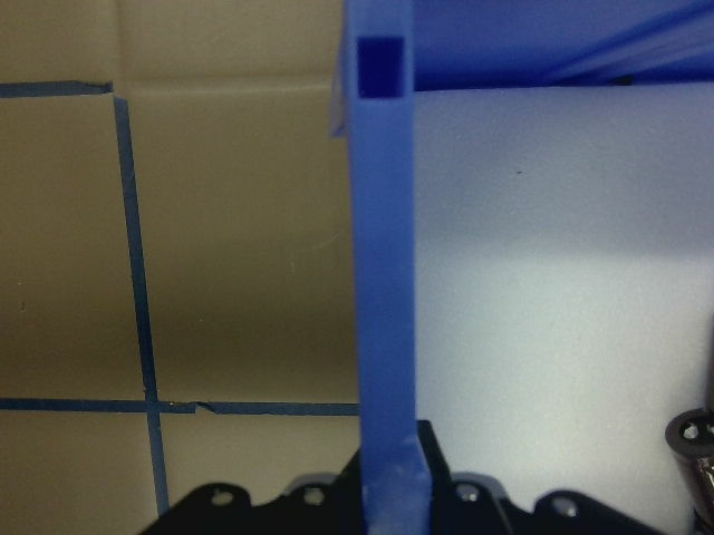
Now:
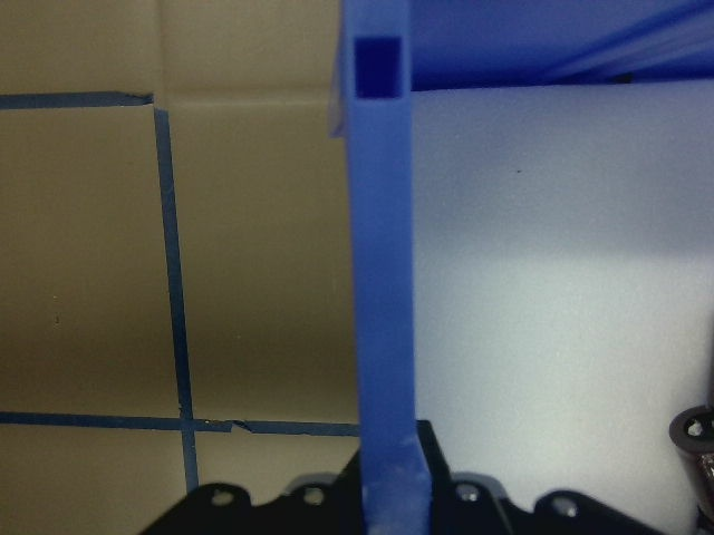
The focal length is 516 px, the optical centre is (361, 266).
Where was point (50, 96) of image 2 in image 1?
[12, 85]
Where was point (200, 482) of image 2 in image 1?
[166, 463]
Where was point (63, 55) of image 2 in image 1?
[23, 45]
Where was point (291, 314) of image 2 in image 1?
[251, 297]
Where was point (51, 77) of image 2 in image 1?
[12, 67]
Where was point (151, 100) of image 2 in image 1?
[110, 89]
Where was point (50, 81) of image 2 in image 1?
[11, 71]
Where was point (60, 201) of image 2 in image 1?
[23, 188]
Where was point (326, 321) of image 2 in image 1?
[285, 303]
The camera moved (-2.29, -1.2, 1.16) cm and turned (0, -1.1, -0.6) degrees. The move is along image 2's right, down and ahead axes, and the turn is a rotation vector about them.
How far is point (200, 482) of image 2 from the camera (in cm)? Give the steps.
In image 1: (166, 463)
Lens distortion: small
Corrected for the turn = (166, 463) rotated by (0, 1.1, 0.6) degrees = (175, 460)
Disparity in x = 175 - 200 = -25 px
Pixels from centre = 175 - 361 = -186 px
Depth = (focal length * move right - pixels from centre * move ahead) / disparity = (516 * (-2.29) - (-186) * 1.16) / (-25) = (-1181.64 - (-215.76)) / (-25) = -965.88 / (-25) = 38.6 cm
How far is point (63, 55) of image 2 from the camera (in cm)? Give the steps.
In image 1: (23, 45)
Lens distortion: small
Corrected for the turn = (23, 45) rotated by (0, 1.1, 0.6) degrees = (39, 44)
Disparity in x = 39 - 63 = -24 px
Pixels from centre = 39 - 361 = -322 px
Depth = (focal length * move right - pixels from centre * move ahead) / disparity = (516 * (-2.29) - (-322) * 1.16) / (-24) = (-1181.64 - (-373.52)) / (-24) = -808.12 / (-24) = 33.7 cm
